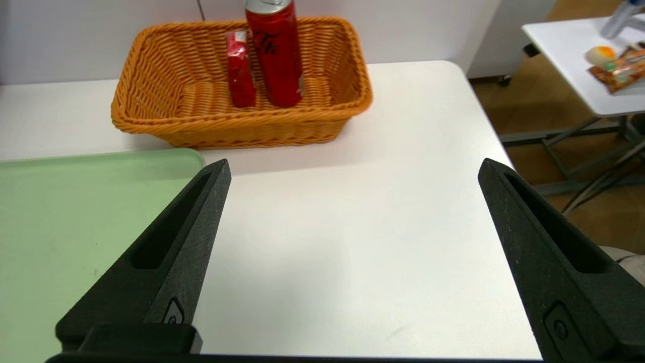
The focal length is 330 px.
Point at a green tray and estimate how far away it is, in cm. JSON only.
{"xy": [61, 201], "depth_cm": 39.6}
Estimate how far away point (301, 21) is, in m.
0.470
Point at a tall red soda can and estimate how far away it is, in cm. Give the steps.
Pixel: (274, 51)
Edges: (256, 55), (299, 49)
Span in pixels = √((299 - 256)² + (55 - 49)²) = 43 px
Physical span ≈ 5.5 cm
Depth = focal length · physical span / span in pixels = 330 · 5.5 / 43 = 42.2 cm
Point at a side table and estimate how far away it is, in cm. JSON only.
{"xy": [570, 65], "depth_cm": 102.4}
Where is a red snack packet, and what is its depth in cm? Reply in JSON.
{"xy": [239, 68], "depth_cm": 42.0}
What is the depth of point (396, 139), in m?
0.475
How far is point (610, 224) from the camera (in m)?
1.280
